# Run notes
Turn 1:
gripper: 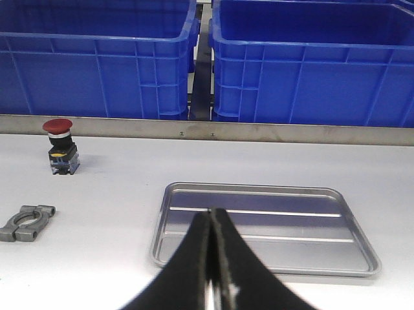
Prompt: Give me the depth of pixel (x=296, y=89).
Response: approx. 53.9 centimeters

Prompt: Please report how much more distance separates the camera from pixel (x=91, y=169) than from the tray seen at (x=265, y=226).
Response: approx. 10.8 centimeters

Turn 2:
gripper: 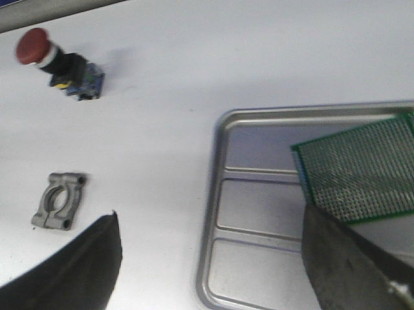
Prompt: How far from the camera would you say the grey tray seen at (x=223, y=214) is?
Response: approx. 23.4 centimeters

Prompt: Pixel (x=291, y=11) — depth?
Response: approx. 28.0 centimeters

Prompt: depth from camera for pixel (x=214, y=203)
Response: approx. 23.9 centimeters

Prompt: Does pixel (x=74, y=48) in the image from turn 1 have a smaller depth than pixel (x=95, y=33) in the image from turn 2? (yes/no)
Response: no

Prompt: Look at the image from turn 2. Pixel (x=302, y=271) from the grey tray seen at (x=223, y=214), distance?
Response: approx. 6.5 centimeters

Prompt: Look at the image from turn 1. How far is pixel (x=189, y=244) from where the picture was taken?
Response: approx. 8.9 centimeters

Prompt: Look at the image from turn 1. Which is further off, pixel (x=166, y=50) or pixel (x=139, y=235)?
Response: pixel (x=166, y=50)

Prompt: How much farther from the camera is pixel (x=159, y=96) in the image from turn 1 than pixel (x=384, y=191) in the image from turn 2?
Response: 35.9 centimeters

